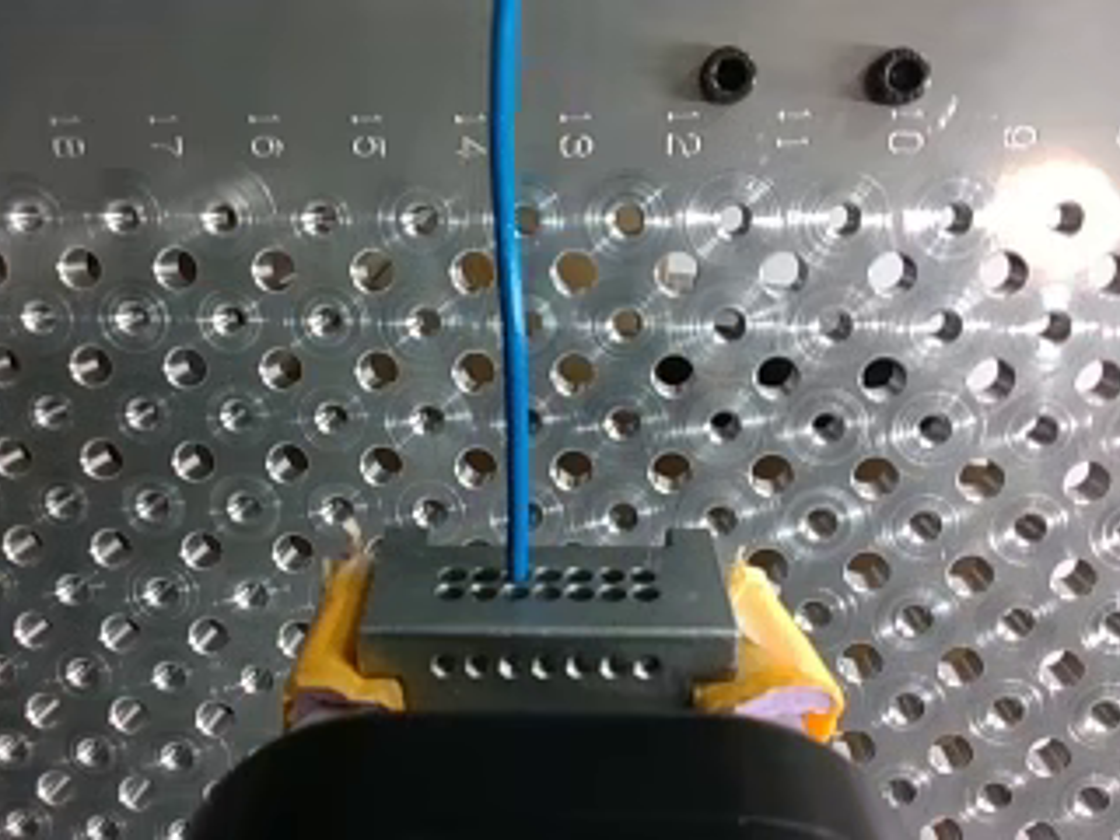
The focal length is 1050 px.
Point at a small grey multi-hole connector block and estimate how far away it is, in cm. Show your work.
Location: (603, 638)
Edge pixels: (362, 621), (733, 621)
Size in pixels = 733 − 362 = 371 px
Real size ≈ 3.9 cm
Depth = focal length × real size ÷ size in pixels = 1050 × 3.9 ÷ 371 = 11.0 cm
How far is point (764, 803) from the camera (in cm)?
7.4
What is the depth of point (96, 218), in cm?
21.2
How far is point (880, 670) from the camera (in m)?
0.22
